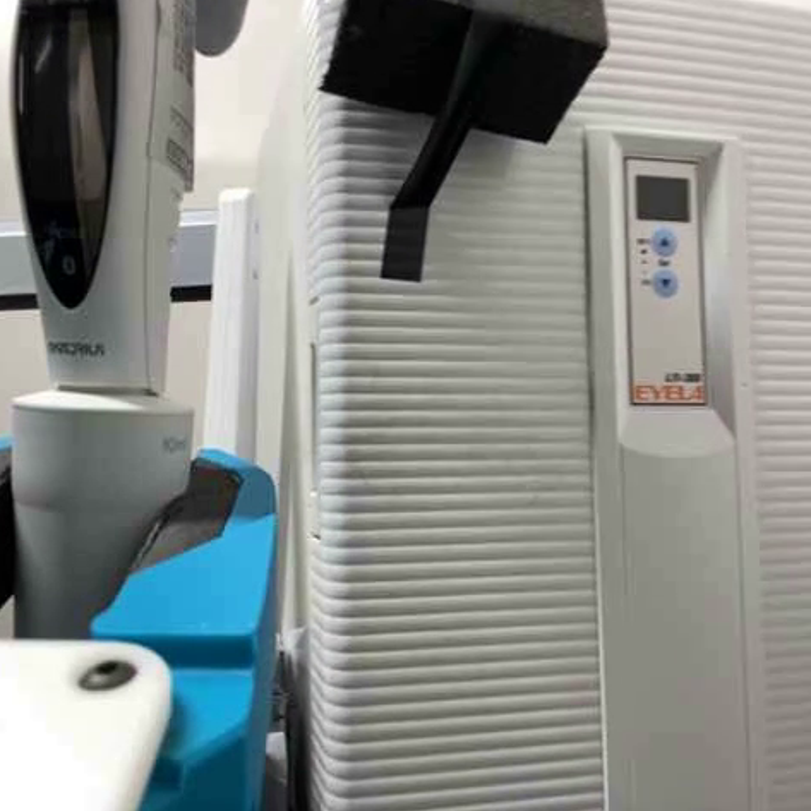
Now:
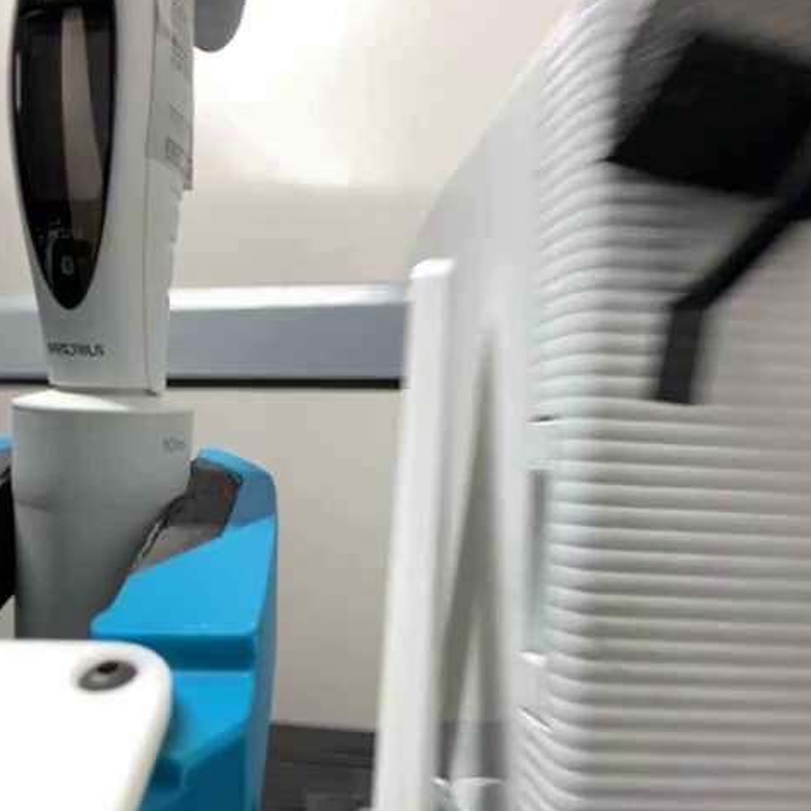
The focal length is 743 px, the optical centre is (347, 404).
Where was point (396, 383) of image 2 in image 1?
[208, 290]
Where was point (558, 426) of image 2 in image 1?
[320, 303]
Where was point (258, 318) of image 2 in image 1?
hidden
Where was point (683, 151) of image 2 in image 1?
[379, 77]
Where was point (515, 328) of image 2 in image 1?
[300, 238]
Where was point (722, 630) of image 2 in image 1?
[444, 448]
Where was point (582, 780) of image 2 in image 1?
[345, 569]
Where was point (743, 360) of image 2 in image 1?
[451, 244]
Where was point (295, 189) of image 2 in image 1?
hidden
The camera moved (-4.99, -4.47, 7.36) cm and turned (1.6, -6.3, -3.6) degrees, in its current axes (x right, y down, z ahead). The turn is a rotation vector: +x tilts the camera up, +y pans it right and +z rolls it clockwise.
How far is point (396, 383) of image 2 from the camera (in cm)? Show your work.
Match in image 1: (208, 290)
Lens distortion: small
Corrected for the turn = (208, 290) rotated by (-1.6, 6.3, 3.6) degrees = (298, 307)
Parallax in x = 298 - 396 = -98 px
Pixels from centre = 298 - 347 = -49 px
Depth = (focal length × move right - pixels from centre × move ahead) / parallax = (743 × (-4.99) - (-49) × 7.36) / (-98) = (-3707.57 - (-360.64)) / (-98) = -3346.93 / (-98) = 34.2 cm
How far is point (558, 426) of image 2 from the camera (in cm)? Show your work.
Match in image 1: (320, 303)
Lens distortion: small
Corrected for the turn = (320, 303) rotated by (-1.6, 6.3, 3.6) degrees = (407, 325)
Parallax in x = 407 - 558 = -151 px
Pixels from centre = 407 - 347 = 60 px
Depth = (focal length × move right - pixels from centre × move ahead) / parallax = (743 × (-4.99) - 60 × 7.36) / (-151) = (-3707.57 - 441.6) / (-151) = -4149.17 / (-151) = 27.5 cm
